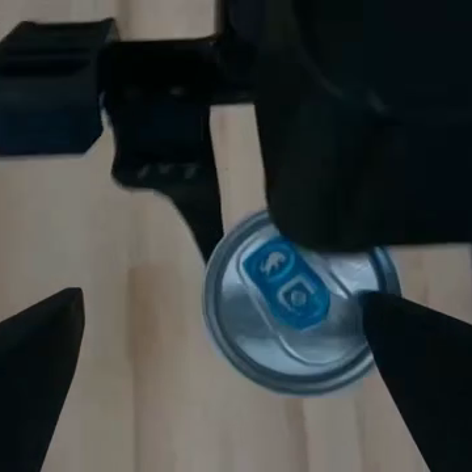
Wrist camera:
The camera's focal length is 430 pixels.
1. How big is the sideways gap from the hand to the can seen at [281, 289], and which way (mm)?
12 millimetres to the right
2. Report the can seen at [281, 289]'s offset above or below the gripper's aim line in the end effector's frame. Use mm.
4 millimetres up
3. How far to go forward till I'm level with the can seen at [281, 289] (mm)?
7 millimetres
